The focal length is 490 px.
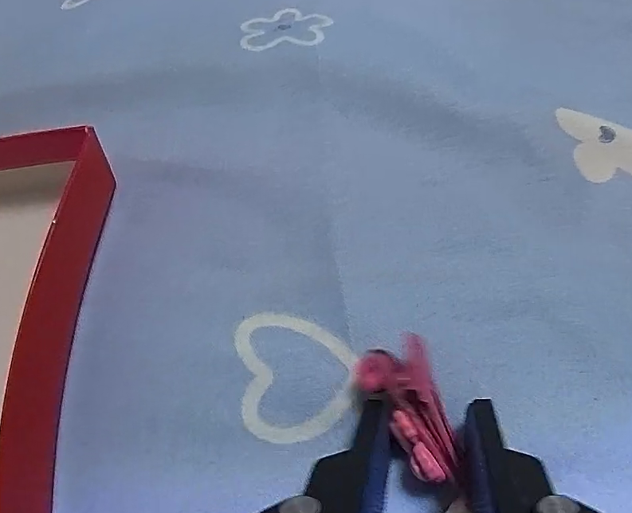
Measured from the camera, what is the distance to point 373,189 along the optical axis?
0.148 meters

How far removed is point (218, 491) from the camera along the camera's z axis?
10.7cm

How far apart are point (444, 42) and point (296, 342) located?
0.456 feet

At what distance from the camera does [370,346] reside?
0.403 ft

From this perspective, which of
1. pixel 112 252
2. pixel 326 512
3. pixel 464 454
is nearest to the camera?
pixel 326 512

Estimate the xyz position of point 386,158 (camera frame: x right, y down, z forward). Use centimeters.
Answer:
(2.2, -3.1, 15.5)

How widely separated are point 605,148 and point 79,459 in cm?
19.7

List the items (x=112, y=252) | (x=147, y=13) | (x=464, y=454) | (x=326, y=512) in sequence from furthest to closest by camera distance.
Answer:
(x=147, y=13), (x=112, y=252), (x=464, y=454), (x=326, y=512)

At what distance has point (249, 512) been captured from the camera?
0.104 meters

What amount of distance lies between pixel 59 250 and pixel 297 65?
10.9cm

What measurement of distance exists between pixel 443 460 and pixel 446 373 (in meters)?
0.024

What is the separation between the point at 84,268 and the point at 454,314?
11.0cm

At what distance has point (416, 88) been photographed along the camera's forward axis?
17.1cm

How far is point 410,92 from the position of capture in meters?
0.170

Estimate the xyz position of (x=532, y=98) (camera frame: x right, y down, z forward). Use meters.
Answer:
(0.080, -0.062, 0.169)

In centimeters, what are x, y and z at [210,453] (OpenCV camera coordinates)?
(-2.7, 4.7, 11.2)

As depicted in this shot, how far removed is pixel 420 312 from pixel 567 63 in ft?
0.454

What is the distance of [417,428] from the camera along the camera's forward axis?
106mm

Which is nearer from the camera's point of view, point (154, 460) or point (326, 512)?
point (326, 512)

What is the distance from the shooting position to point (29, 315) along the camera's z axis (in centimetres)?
11.4

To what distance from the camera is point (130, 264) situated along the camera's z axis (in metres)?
0.141

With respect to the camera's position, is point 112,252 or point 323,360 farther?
point 112,252
